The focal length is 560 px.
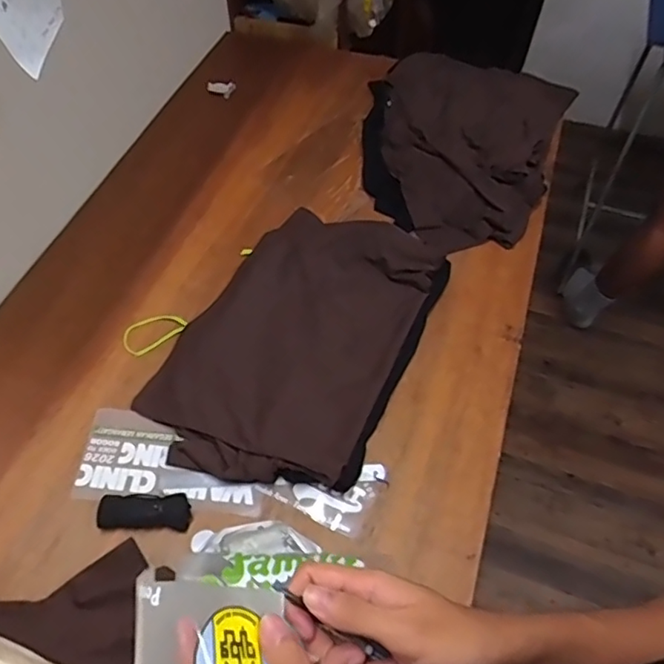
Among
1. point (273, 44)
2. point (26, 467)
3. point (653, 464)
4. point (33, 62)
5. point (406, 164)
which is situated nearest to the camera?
point (33, 62)

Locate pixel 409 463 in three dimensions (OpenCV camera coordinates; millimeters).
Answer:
(117, 200, 854)

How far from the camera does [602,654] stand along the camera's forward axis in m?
0.357

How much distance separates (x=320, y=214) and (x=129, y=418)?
0.544 m

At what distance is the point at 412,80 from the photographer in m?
1.322

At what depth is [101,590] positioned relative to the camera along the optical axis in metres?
0.715

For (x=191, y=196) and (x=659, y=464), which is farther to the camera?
(x=659, y=464)

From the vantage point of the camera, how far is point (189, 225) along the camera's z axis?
112.9cm

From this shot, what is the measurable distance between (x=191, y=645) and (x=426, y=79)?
1.297 metres

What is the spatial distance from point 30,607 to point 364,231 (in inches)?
31.40

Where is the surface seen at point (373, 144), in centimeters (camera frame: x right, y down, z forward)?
(8.7, -40.2, 124.1)

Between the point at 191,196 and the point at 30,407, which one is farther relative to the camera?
the point at 191,196

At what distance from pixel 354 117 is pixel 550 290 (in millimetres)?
1103

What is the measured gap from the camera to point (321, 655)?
33.0 centimetres

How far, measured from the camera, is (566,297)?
82.36 inches

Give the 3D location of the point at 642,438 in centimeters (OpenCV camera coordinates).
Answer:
(97.1, 33.9, 182.6)

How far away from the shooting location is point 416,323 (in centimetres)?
99.0

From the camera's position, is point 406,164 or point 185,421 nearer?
point 185,421

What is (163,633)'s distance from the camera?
283 mm

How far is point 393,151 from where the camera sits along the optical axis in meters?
1.193

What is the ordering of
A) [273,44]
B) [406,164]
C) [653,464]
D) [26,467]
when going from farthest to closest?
[653,464] → [273,44] → [406,164] → [26,467]

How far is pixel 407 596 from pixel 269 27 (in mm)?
1541

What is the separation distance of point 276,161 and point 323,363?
1.758 feet
